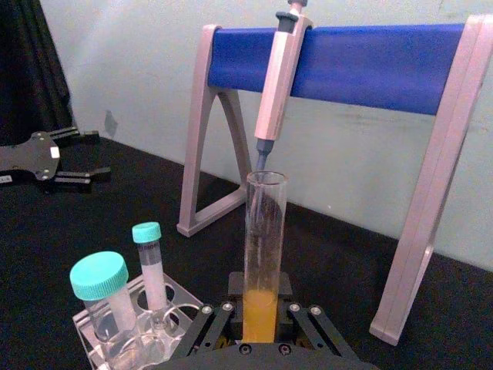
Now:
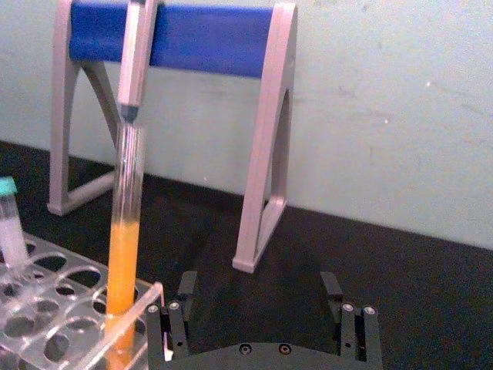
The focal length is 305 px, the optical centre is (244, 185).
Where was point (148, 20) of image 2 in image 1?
[294, 48]
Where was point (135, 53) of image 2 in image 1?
[278, 84]
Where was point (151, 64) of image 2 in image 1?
[292, 95]
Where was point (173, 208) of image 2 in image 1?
[297, 240]
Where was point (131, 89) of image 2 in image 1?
[269, 124]
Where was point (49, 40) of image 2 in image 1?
[187, 62]
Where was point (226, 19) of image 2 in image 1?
[391, 41]
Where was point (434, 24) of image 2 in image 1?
out of view
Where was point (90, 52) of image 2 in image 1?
[228, 80]
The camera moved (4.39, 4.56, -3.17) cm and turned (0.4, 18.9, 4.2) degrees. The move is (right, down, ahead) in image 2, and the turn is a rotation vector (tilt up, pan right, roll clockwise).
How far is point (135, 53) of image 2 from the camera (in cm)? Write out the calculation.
Match in image 1: (278, 84)
Lens distortion: small
Corrected for the turn = (278, 84) rotated by (-0.4, -18.9, -4.2) degrees = (169, 86)
Disparity in x = 169 − 135 = 34 px
Pixels from centre = 169 − 244 = -75 px
Depth = (focal length × move right − pixels from centre × move ahead) ÷ disparity = (305 × 4.39 − (-75) × (-3.17)) ÷ 34 = (1338.95 − 237.75) ÷ 34 = 1101.2 ÷ 34 = 32.4 cm
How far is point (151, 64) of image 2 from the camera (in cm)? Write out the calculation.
Match in image 1: (292, 95)
Lens distortion: small
Corrected for the turn = (292, 95) rotated by (-0.4, -18.9, -4.2) degrees = (184, 97)
Disparity in x = 184 − 151 = 33 px
Pixels from centre = 184 − 244 = -60 px
Depth = (focal length × move right − pixels from centre × move ahead) ÷ disparity = (305 × 4.39 − (-60) × (-3.17)) ÷ 33 = (1338.95 − 190.2) ÷ 33 = 1148.75 ÷ 33 = 34.8 cm
